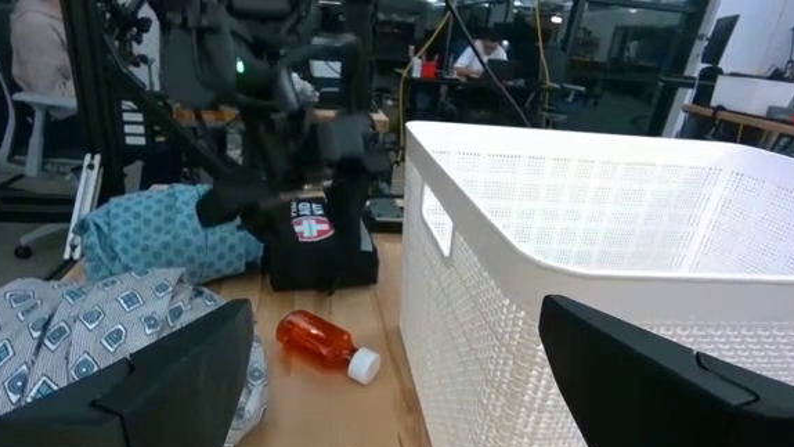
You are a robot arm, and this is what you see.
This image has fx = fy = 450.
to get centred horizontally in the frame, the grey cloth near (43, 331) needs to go right.
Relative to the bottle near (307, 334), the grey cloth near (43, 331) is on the left in the image.
